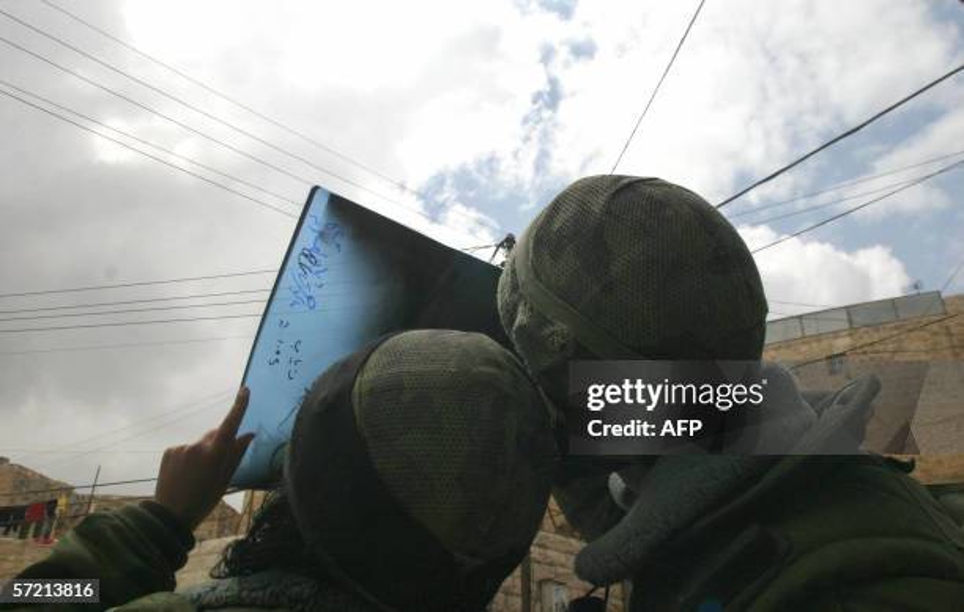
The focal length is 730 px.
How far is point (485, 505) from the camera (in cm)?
58.2
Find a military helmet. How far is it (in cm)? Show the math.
Location: (630, 280)
Endpoints: (501, 283), (756, 277)
Size in the image = sqrt((756 - 501)^2 + (283 - 277)^2) = 255 px
Physical size ≈ 26.0 cm
Depth = focal length * physical size / size in the image = 730 * 26.0 / 255 = 74.4 cm
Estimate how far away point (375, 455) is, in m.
0.57
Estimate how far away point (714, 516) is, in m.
0.66
